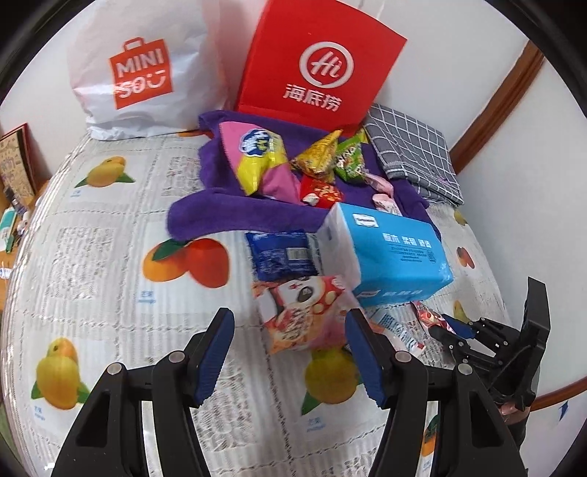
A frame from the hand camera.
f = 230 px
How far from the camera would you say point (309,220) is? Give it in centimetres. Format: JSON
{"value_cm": 23.1}

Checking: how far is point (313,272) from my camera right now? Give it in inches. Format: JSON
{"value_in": 8.6}

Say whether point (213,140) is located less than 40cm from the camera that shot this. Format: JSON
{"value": true}

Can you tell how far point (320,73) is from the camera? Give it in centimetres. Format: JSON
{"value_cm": 26.1}

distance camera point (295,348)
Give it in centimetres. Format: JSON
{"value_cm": 13.6}

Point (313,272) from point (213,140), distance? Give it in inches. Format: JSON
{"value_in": 7.6}

